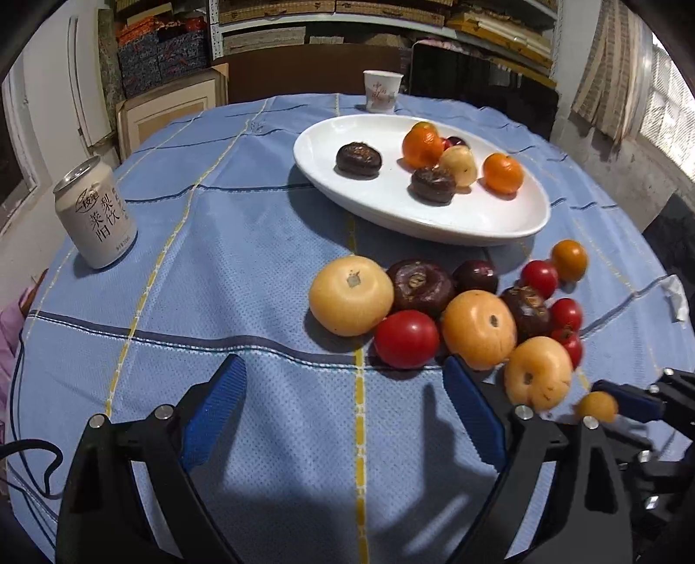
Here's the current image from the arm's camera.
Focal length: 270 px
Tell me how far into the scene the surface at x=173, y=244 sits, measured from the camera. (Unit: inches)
7.4 in
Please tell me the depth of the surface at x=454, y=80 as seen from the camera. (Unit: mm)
2012 mm
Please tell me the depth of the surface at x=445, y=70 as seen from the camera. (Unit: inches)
78.9 in
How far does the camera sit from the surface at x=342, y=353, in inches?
5.4 in
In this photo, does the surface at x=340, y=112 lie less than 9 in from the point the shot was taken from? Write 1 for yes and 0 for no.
0
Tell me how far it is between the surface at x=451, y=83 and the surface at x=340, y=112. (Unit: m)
2.733 m
